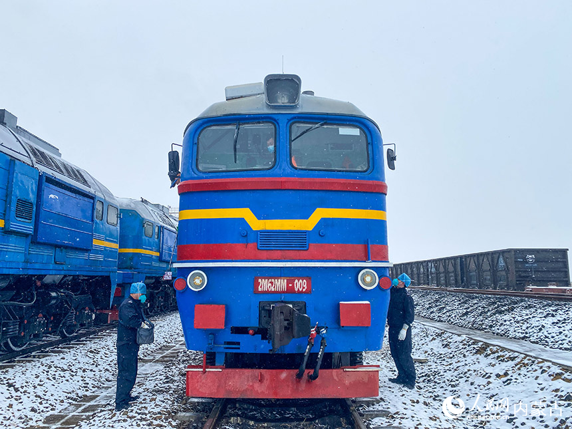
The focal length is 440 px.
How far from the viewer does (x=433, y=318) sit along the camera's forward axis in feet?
47.2

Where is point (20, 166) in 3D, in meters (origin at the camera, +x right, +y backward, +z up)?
(-4.52, -7.54, 0.81)

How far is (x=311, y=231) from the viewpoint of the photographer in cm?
499

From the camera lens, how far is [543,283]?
639 inches

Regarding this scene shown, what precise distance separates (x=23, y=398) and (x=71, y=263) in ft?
13.3

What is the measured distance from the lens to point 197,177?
5.30 m

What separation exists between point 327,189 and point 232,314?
5.80 feet

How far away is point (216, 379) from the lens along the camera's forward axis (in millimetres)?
4684

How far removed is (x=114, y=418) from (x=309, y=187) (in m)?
3.42

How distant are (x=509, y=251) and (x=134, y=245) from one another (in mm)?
13259

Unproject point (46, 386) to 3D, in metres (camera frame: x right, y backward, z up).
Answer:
(-3.36, -6.22, -2.42)

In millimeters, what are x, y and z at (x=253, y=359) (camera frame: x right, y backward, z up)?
(-396, -5332, -1744)

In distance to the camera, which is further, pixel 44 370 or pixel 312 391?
pixel 44 370

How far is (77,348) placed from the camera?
889 centimetres

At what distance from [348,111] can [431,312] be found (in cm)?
1172

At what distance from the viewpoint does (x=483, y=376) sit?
658 centimetres

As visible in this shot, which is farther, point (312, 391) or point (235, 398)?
point (235, 398)

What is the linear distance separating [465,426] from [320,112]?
3.95 m

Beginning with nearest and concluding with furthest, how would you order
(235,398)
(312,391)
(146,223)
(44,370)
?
(312,391)
(235,398)
(44,370)
(146,223)

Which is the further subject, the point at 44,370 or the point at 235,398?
the point at 44,370

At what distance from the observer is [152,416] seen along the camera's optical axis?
490 cm

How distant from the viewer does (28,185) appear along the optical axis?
779 cm

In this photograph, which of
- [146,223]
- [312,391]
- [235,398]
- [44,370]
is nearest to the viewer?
[312,391]
